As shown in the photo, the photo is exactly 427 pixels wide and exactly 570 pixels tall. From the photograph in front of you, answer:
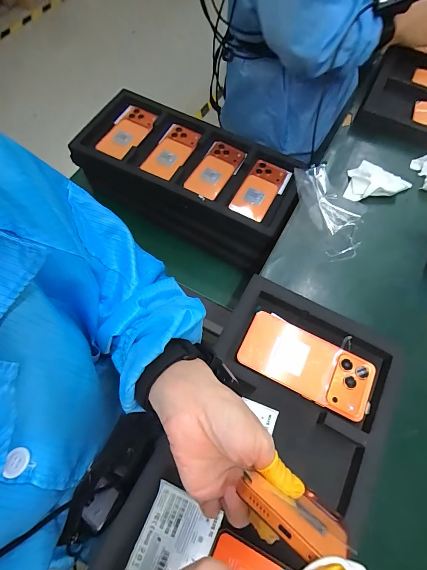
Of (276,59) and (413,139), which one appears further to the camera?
(276,59)

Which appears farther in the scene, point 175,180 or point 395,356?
point 175,180

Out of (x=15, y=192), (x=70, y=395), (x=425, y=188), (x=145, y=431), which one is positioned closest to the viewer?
(x=15, y=192)

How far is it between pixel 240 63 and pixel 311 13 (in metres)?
0.237

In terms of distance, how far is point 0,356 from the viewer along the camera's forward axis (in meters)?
0.203

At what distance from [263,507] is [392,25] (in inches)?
30.45

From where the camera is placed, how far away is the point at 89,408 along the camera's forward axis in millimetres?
287

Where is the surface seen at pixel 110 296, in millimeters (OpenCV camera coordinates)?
(-112, 13, 340)

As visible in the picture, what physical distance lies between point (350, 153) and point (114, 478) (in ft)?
2.134

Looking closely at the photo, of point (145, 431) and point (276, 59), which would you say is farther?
point (276, 59)

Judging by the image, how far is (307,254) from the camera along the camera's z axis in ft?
1.591

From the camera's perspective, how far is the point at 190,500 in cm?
33.4

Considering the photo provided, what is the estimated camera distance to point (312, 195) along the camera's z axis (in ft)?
1.703

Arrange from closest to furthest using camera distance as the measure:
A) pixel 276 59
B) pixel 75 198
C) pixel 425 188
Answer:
pixel 75 198, pixel 425 188, pixel 276 59

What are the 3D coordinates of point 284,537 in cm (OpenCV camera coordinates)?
(4.1, 14.6, 18.1)

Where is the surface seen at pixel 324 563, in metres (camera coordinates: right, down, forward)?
(0.058, 0.146, 0.164)

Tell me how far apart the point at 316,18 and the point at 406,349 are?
543 millimetres

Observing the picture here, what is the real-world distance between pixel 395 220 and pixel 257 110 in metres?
0.484

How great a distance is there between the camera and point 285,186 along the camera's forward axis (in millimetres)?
709

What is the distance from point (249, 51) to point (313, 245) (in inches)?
19.42

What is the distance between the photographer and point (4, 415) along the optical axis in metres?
0.205

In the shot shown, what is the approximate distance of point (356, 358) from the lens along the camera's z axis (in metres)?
0.395

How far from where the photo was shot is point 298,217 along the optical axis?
1.649 feet
